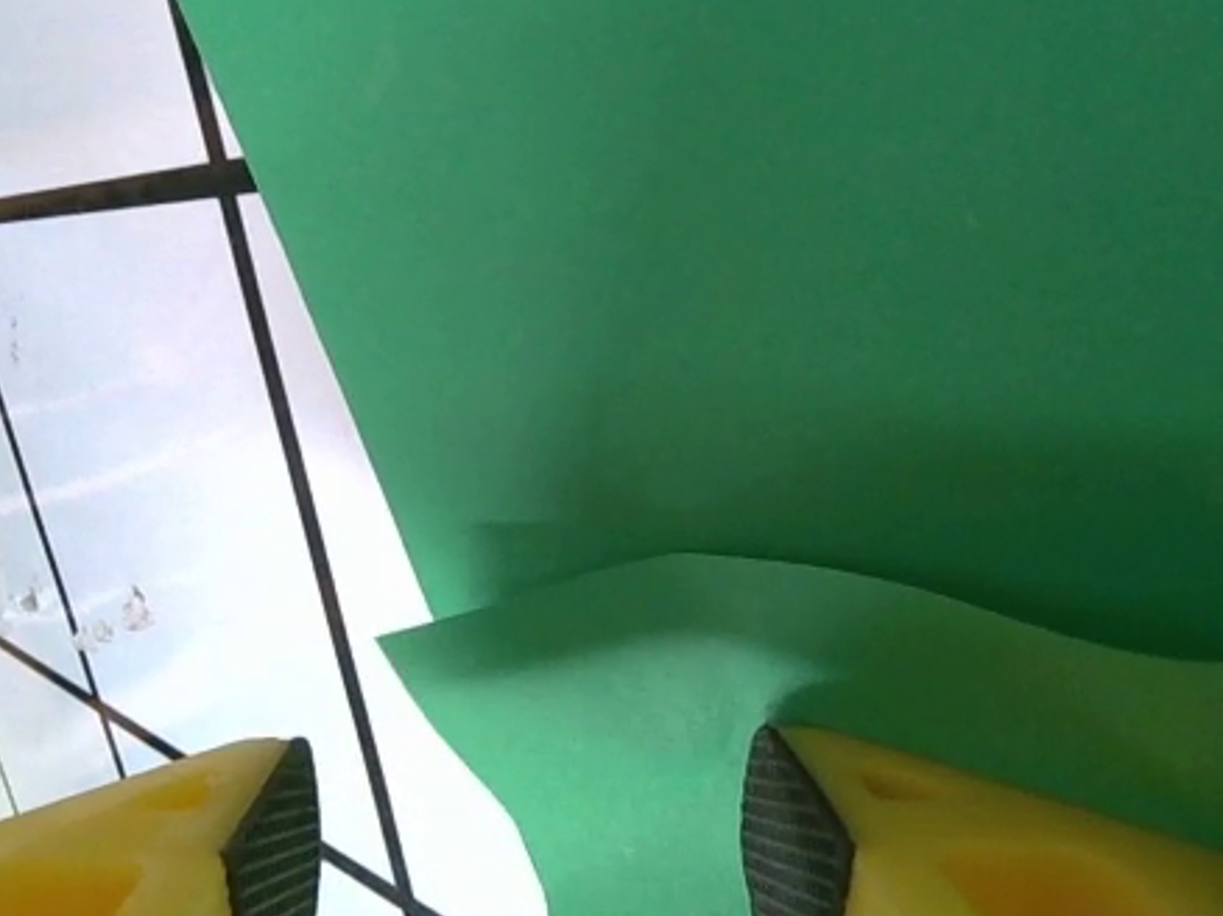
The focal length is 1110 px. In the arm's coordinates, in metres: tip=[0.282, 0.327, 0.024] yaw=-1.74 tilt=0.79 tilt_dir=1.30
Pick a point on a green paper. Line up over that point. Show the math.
Green paper: pixel (610, 693)
Going straight down, the gripper lands at: (626, 724)
Error right in the image ~ -0.002 m
Error up in the image ~ 0.003 m
Image right, in the arm's axes = (cos(yaw), sin(yaw)) = (cos(-1.74), sin(-1.74)) = (-0.168, -0.986)
Image up, in the arm's axes = (-sin(yaw), cos(yaw)) = (0.986, -0.168)
Move = error right * image right + error up * image up = -0.002 * (-0.168, -0.986) + 0.003 * (0.986, -0.168) = (0.003, 0.001) m
Target = tip + move = (0.282, 0.327) + (0.003, 0.001) = (0.285, 0.328) m
Length of the move = sqrt(0.003**2 + 0.001**2) = 0.003 m
Lined up to begin with (within 0.02 m)? 0.003 < 0.02, so yes
